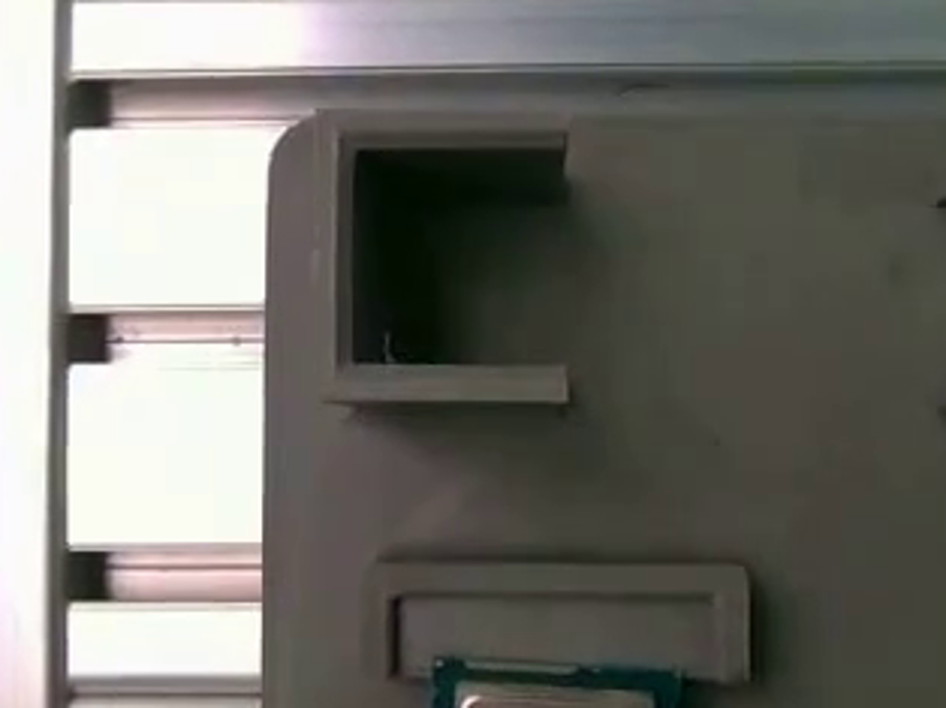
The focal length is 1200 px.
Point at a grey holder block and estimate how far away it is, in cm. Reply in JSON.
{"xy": [673, 619], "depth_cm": 18.2}
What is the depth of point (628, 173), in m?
0.196
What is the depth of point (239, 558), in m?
0.201
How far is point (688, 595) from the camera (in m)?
0.181
